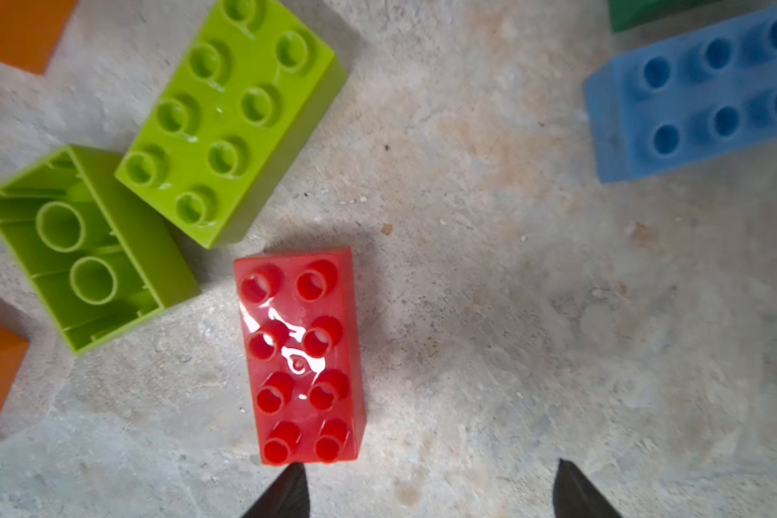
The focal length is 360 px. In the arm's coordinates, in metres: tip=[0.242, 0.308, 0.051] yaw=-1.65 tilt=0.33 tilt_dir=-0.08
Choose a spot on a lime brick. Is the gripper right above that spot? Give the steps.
Lime brick: pixel (85, 247)
Spot straight below the gripper: (430, 397)
Error right in the picture ≈ -0.102 m
Error up in the picture ≈ 0.053 m
Picture right, in the arm's axes = (cos(yaw), sin(yaw)) = (cos(-1.65), sin(-1.65)) = (-0.079, -0.997)
Picture up, in the arm's axes = (-sin(yaw), cos(yaw)) = (0.997, -0.079)
Move = error right * picture right + error up * picture up = -0.102 * (-0.079, -0.997) + 0.053 * (0.997, -0.079) = (0.061, 0.098) m
Goal = tip + move = (0.242, 0.308) + (0.061, 0.098) = (0.303, 0.406) m
Distance to move = sqrt(0.061^2 + 0.098^2) = 0.115 m
Lined up (within 0.02 m)? 0.115 >= 0.02, so no
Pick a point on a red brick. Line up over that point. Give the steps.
Red brick: pixel (304, 355)
Spot straight below the gripper: (430, 397)
Error right in the picture ≈ -0.038 m
Error up in the picture ≈ 0.023 m
Picture right, in the arm's axes = (cos(yaw), sin(yaw)) = (cos(-1.65), sin(-1.65)) = (-0.079, -0.997)
Picture up, in the arm's axes = (-sin(yaw), cos(yaw)) = (0.997, -0.079)
Move = error right * picture right + error up * picture up = -0.038 * (-0.079, -0.997) + 0.023 * (0.997, -0.079) = (0.026, 0.036) m
Goal = tip + move = (0.242, 0.308) + (0.026, 0.036) = (0.268, 0.344) m
Distance to move = sqrt(0.026^2 + 0.036^2) = 0.044 m
Already lined up (within 0.02 m)? 0.044 >= 0.02, so no
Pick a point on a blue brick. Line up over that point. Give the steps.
Blue brick: pixel (726, 81)
Spot straight below the gripper: (430, 397)
Error right in the picture ≈ 0.082 m
Error up in the picture ≈ 0.098 m
Picture right, in the arm's axes = (cos(yaw), sin(yaw)) = (cos(-1.65), sin(-1.65)) = (-0.079, -0.997)
Picture up, in the arm's axes = (-sin(yaw), cos(yaw)) = (0.997, -0.079)
Move = error right * picture right + error up * picture up = 0.082 * (-0.079, -0.997) + 0.098 * (0.997, -0.079) = (0.091, -0.089) m
Goal = tip + move = (0.242, 0.308) + (0.091, -0.089) = (0.333, 0.219) m
Distance to move = sqrt(0.091^2 + (-0.089)^2) = 0.127 m
Already lined up (within 0.02 m)? 0.127 >= 0.02, so no
